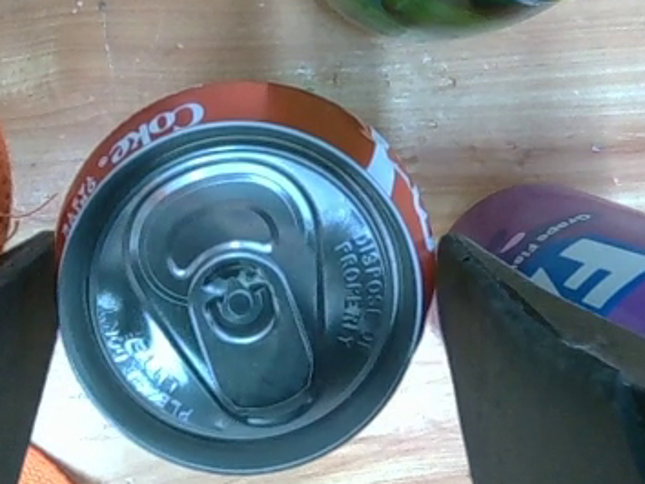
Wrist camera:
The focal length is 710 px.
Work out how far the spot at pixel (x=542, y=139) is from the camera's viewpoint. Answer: 22.1 cm
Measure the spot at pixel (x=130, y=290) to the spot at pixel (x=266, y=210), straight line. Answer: 2.6 cm
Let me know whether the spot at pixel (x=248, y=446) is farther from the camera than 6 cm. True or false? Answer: true
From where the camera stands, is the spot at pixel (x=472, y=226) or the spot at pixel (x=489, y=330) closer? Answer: the spot at pixel (x=489, y=330)
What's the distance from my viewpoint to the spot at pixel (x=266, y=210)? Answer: 11.5 cm
